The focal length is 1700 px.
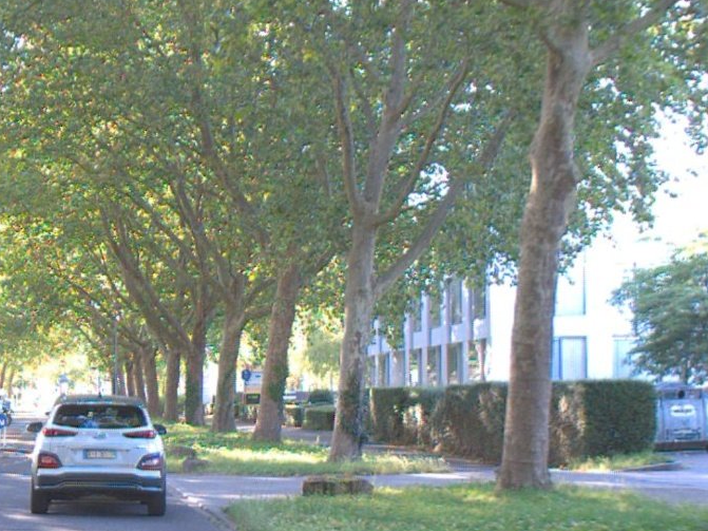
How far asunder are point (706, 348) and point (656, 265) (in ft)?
23.8

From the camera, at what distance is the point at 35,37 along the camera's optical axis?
64.0m

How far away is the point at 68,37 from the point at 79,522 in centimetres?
4159

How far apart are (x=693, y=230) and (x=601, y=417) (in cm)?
3907

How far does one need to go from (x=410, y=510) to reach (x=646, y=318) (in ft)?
183

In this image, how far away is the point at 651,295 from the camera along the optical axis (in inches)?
3006

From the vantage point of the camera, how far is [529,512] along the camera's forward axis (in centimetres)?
2100

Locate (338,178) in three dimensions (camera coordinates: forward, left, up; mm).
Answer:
(48265, 463, 2299)

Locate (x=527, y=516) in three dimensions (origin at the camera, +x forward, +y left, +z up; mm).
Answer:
(19883, -1968, -2749)

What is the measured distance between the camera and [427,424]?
5432cm

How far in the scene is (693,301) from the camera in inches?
2909

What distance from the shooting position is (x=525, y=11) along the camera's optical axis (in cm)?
2391

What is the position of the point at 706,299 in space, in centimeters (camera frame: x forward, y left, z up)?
(7426, -1458, -144)

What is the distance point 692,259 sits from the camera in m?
76.3

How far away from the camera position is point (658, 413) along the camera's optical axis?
138 ft

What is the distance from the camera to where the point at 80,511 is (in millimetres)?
22971

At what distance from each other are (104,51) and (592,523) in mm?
35255
